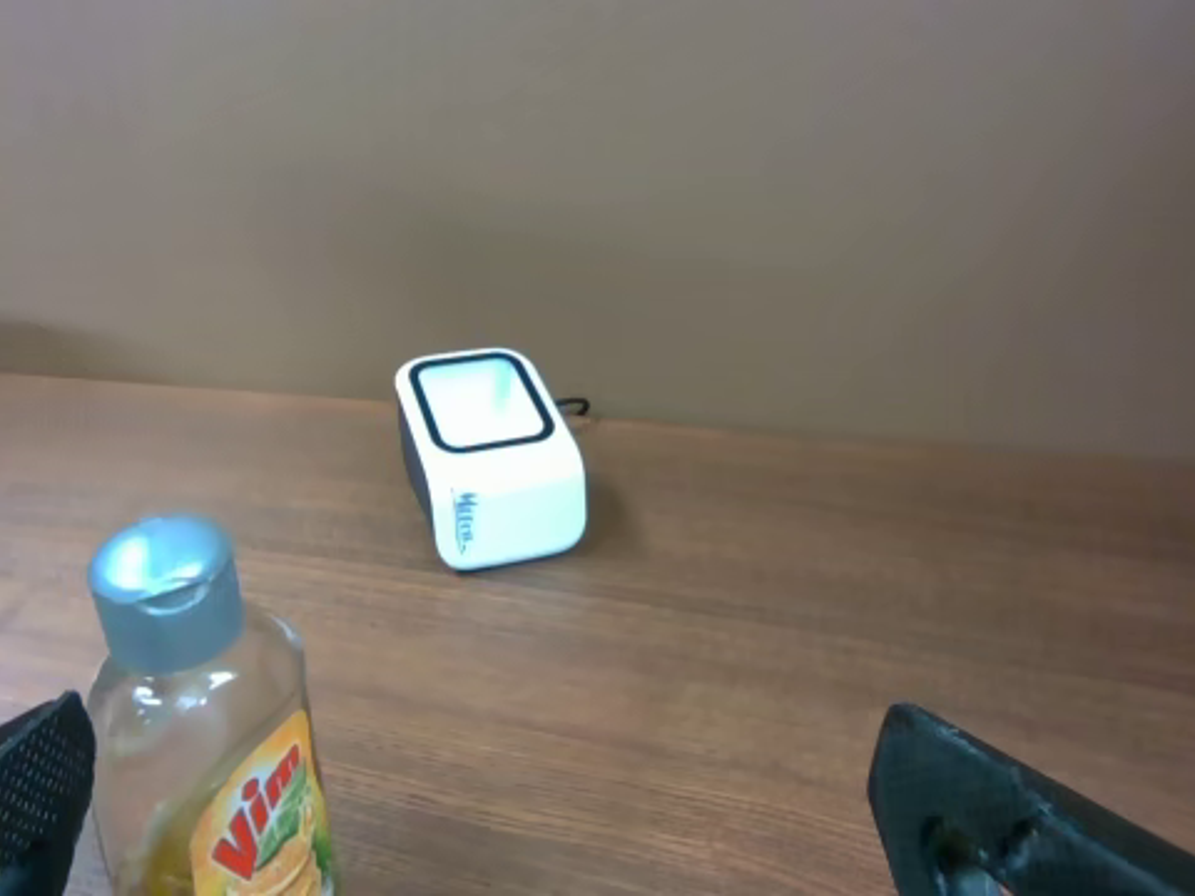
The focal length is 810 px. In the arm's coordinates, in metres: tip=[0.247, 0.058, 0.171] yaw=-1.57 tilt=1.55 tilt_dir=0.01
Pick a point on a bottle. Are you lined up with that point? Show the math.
Bottle: pixel (205, 723)
Spot straight below the gripper: below the picture
Error right in the picture ≈ -0.067 m
Error up in the picture ≈ 0.071 m
Picture right, in the arm's axes = (cos(yaw), sin(yaw)) = (cos(-1.57), sin(-1.57)) = (0.001, -1.000)
Picture up, in the arm's axes = (-sin(yaw), cos(yaw)) = (1.000, 0.001)
Move = error right × picture right + error up × picture up = -0.067 × (0.001, -1.000) + 0.071 × (1.000, 0.001) = (0.071, 0.067) m
New position = tip + move = (0.247, 0.058) + (0.071, 0.067) = (0.318, 0.125) m
Distance to move = √(0.071² + 0.067²) = 0.098 m
Lined up (within 0.02 m)? 0.098 ≥ 0.02, so no
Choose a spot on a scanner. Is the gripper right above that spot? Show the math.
Scanner: pixel (491, 464)
Spot straight below the gripper: below the picture
Error right in the picture ≈ -0.002 m
Error up in the picture ≈ 0.325 m
Picture right, in the arm's axes = (cos(yaw), sin(yaw)) = (cos(-1.57), sin(-1.57)) = (0.001, -1.000)
Picture up, in the arm's axes = (-sin(yaw), cos(yaw)) = (1.000, 0.001)
Move = error right × picture right + error up × picture up = -0.002 × (0.001, -1.000) + 0.325 × (1.000, 0.001) = (0.325, 0.002) m
New position = tip + move = (0.247, 0.058) + (0.325, 0.002) = (0.572, 0.060) m
Distance to move = √(0.325² + 0.002²) = 0.325 m
Lined up (within 0.02 m)? 0.325 ≥ 0.02, so no
